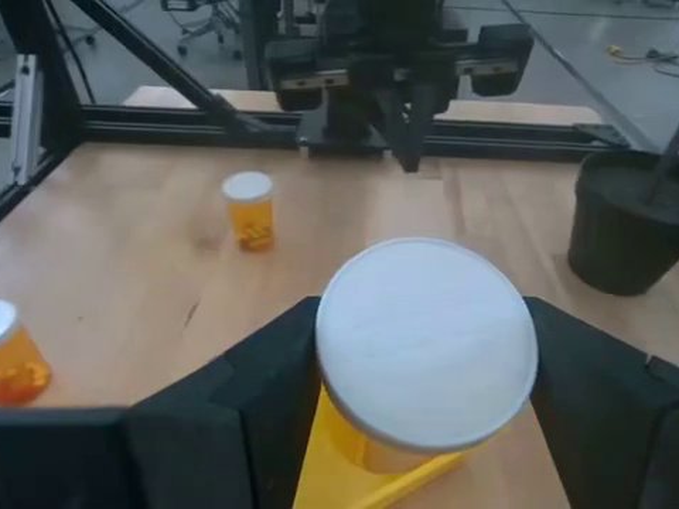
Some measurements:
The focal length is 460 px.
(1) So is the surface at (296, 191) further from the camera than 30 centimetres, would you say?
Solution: yes
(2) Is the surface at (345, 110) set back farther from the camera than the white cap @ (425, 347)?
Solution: yes
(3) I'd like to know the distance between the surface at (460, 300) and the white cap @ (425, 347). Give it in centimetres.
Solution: about 1.4 centimetres
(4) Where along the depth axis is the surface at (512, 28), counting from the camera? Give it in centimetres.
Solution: about 30.3 centimetres
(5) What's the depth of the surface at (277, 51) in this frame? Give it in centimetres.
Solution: about 31.8 centimetres
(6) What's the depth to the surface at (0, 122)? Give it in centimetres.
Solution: about 63.6 centimetres
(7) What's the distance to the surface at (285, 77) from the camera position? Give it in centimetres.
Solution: about 32.4 centimetres
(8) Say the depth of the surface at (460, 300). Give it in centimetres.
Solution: about 10.0 centimetres
